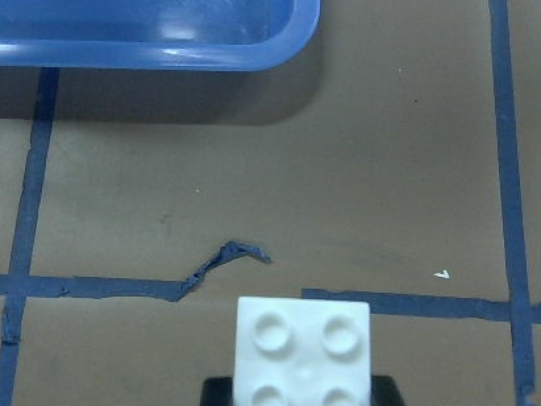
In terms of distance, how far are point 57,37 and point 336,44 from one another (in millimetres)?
149

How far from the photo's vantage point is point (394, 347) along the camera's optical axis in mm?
286

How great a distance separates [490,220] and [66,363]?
0.21 meters

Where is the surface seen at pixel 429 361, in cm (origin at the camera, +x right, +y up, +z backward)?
(7.4, -7.4, -28.5)

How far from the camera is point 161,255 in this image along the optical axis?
294 millimetres

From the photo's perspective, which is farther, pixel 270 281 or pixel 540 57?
pixel 540 57

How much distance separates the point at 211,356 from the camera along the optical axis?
28.3 centimetres

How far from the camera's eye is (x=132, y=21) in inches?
12.79

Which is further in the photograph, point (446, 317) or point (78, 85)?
point (78, 85)

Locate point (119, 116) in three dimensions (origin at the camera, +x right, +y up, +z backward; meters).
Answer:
(-0.078, 0.045, -0.312)

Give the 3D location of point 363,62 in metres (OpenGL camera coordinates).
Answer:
(0.050, 0.075, -0.324)

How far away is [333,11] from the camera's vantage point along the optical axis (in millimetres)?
331

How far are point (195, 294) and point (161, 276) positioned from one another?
0.02 m

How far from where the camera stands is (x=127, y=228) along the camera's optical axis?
29.7 centimetres

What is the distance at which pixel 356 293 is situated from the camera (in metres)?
0.29

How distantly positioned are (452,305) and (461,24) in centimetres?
15.2

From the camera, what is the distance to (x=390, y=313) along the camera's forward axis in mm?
290

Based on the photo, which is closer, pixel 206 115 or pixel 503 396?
pixel 503 396

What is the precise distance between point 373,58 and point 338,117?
0.129ft

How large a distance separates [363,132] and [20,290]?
0.19 metres

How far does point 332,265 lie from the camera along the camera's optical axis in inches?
11.63
